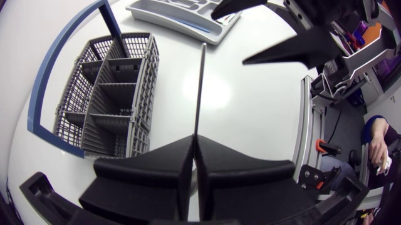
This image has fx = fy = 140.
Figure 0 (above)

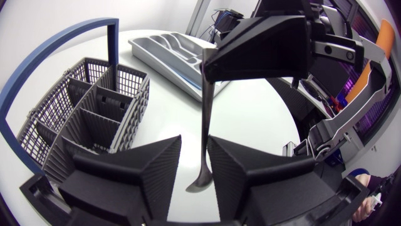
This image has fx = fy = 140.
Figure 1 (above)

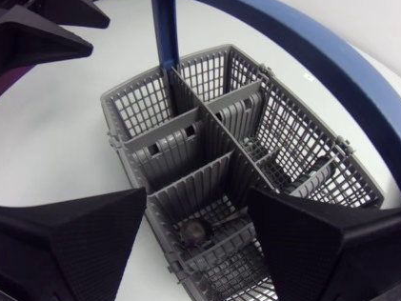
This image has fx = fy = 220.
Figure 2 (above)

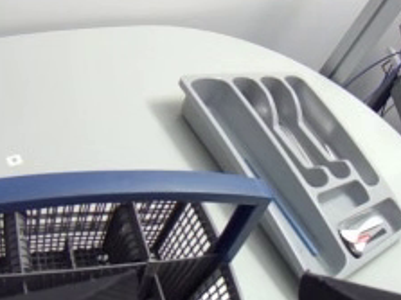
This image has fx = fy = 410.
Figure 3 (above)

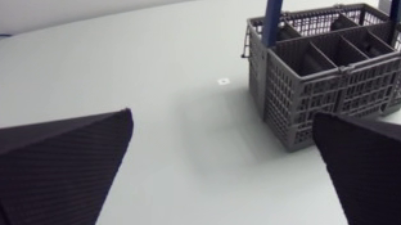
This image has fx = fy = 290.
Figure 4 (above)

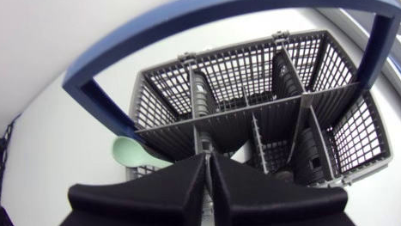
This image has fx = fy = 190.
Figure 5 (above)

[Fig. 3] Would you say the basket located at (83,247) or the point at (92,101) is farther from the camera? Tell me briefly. Farther: the point at (92,101)
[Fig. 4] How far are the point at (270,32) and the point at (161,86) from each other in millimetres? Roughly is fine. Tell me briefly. Somewhere around 223 mm.
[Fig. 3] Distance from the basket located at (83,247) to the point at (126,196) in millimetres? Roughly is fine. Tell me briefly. 197 mm
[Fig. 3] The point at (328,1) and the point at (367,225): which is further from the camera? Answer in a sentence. The point at (328,1) is further.
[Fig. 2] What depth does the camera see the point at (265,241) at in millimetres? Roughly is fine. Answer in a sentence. It's about 87 mm away.
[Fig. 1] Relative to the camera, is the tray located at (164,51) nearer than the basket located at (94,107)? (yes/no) No.
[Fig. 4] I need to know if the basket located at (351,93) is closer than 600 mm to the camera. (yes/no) Yes.
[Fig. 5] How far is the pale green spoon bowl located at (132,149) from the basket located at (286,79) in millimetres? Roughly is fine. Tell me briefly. Just about 160 mm.
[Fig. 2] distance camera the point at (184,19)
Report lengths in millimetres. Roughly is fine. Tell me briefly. Around 491 mm.
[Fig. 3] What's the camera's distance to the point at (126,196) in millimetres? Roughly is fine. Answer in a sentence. I'd say 211 mm.
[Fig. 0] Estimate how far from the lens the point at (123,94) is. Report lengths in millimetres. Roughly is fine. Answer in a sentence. It's about 212 mm away.
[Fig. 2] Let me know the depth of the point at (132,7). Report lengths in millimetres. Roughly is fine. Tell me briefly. Roughly 579 mm.
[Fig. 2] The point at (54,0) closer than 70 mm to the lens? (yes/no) No.
